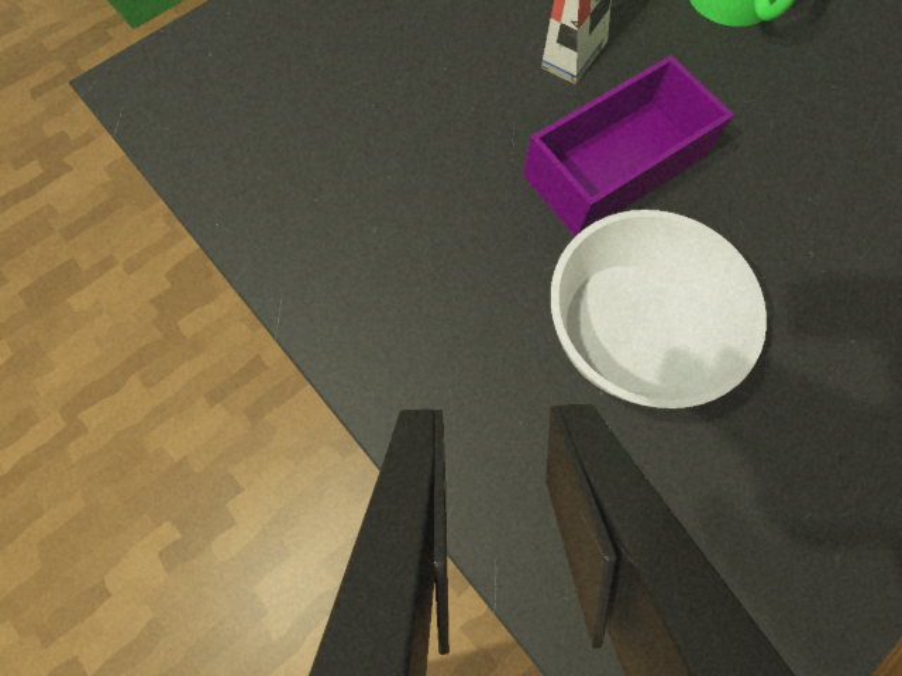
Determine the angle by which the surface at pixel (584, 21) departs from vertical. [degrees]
13
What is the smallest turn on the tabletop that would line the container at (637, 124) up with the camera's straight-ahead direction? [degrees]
58
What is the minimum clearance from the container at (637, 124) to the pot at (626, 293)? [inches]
0.6
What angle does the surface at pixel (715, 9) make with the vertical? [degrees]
9
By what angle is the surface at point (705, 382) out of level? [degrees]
73
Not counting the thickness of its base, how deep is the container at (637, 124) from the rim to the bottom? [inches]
1.4
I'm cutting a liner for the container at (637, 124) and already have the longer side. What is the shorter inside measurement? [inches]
2.1
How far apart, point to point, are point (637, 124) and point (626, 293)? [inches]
5.4
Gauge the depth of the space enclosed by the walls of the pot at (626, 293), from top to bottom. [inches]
1.5
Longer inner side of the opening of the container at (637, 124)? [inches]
4.4
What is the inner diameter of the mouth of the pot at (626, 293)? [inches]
4.3
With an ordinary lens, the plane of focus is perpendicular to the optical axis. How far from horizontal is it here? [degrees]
18
